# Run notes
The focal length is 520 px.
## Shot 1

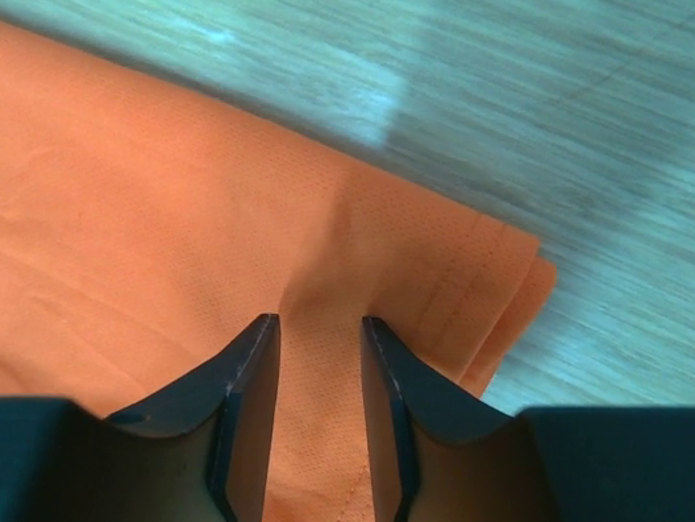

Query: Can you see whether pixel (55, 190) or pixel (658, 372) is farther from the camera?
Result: Pixel (55, 190) is deeper.
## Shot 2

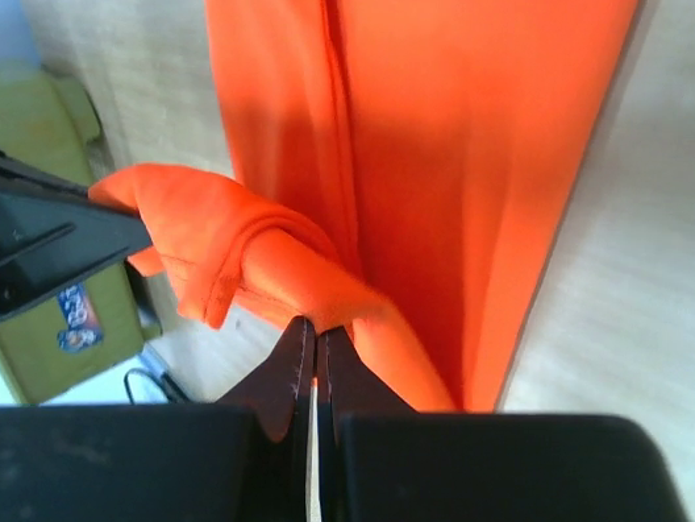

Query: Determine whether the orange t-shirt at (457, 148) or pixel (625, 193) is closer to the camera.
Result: Going with pixel (625, 193).
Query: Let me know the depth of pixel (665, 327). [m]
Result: About 0.156 m from the camera.
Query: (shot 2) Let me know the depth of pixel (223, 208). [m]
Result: The camera is 0.184 m from pixel (223, 208).
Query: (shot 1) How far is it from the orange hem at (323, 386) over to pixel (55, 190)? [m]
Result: 0.104 m
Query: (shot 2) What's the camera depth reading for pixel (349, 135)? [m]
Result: Looks like 0.224 m.
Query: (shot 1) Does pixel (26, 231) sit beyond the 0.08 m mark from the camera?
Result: yes
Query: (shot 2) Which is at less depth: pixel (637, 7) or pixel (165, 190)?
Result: The nearer one is pixel (637, 7).
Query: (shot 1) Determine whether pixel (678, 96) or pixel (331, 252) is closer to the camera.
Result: Pixel (678, 96) is closer to the camera.
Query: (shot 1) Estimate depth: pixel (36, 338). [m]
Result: I'd say 0.180 m.
